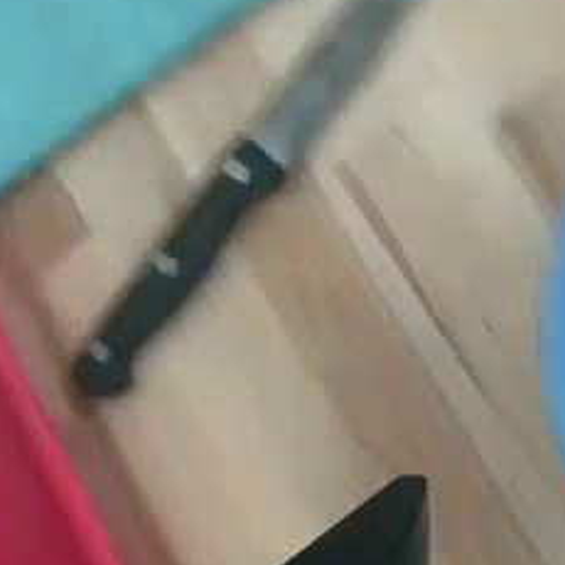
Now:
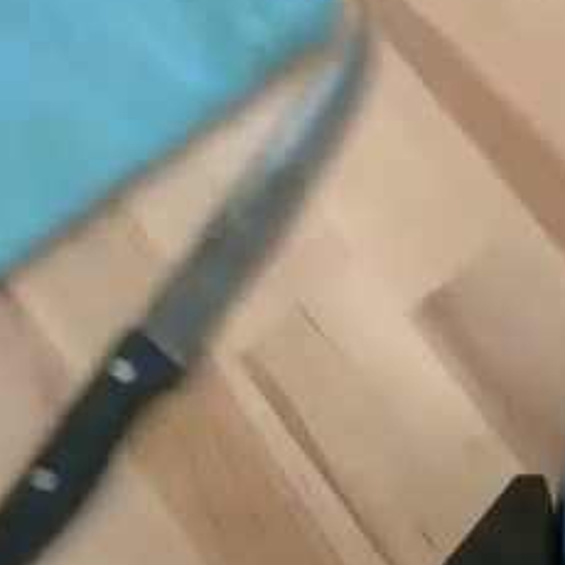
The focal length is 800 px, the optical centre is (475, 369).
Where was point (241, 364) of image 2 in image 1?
[336, 173]
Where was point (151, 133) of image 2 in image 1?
out of view
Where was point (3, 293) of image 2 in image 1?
[136, 107]
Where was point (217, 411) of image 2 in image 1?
[314, 214]
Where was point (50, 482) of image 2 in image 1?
[171, 268]
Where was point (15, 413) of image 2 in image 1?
[141, 214]
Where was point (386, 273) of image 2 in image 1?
[468, 91]
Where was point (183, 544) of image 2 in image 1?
[277, 329]
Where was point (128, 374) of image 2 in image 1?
[241, 174]
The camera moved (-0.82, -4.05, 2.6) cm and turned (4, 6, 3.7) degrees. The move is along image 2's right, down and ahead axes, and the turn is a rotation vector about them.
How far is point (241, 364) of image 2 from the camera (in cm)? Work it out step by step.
In image 1: (336, 173)
Lens distortion: small
Corrected for the turn = (336, 173) rotated by (-4, -6, -3.7) degrees = (240, 239)
Parallax in y = 239 - 364 = -125 px
Pixels from centre = 239 - 369 = -130 px
Depth = (focal length · move down - pixels from centre · move ahead) / parallax = (800 · (-4.05) - (-130) · 2.6) / (-125) = (-3240 - (-338)) / (-125) = -2902 / (-125) = 23.2 cm
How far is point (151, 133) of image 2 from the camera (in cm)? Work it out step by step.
In image 1: out of view, so can't triangulate
Estimated depth ≈ 22.9 cm
